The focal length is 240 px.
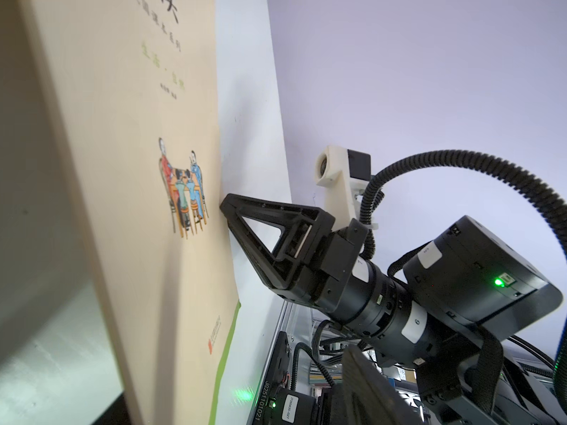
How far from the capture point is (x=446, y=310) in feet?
0.625

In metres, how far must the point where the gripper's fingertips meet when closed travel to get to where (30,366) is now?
0.080

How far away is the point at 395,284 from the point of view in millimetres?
207

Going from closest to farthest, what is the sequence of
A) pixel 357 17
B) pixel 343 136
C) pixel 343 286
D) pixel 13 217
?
pixel 13 217
pixel 343 286
pixel 357 17
pixel 343 136

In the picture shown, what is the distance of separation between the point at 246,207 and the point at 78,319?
13.1 cm

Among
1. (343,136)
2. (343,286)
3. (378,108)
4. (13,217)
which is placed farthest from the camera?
(343,136)

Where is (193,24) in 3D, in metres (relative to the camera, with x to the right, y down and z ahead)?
(-0.058, -0.112, 0.149)

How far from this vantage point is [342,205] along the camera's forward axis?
0.221m

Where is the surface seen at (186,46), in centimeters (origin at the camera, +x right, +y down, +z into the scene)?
(-5.8, -9.2, 13.8)

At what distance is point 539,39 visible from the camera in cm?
35.2

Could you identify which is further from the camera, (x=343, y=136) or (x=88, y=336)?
(x=343, y=136)

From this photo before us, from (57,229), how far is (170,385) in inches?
2.60

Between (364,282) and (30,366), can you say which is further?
(364,282)

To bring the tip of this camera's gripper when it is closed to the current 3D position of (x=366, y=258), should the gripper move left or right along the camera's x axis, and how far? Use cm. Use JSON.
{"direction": "right", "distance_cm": 7.8}

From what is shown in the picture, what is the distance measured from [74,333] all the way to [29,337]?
0.047ft

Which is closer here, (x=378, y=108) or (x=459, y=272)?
(x=459, y=272)

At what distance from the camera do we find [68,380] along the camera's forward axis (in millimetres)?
82

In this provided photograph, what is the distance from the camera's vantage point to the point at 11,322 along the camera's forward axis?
0.221 feet

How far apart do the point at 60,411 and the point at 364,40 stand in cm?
49.7

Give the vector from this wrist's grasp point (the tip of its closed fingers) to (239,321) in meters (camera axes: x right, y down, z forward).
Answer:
(-0.035, 0.047, 0.134)

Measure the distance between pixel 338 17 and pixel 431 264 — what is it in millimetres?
374

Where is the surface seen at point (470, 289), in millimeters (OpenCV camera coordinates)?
(129, 50, 178)

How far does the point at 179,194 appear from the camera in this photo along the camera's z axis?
12.8cm

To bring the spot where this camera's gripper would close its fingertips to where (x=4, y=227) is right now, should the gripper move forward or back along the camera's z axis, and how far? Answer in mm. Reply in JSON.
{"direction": "back", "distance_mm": 28}

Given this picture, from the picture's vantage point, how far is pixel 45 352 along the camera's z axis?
76 millimetres

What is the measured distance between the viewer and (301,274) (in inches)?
7.17

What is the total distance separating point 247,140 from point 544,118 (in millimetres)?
443
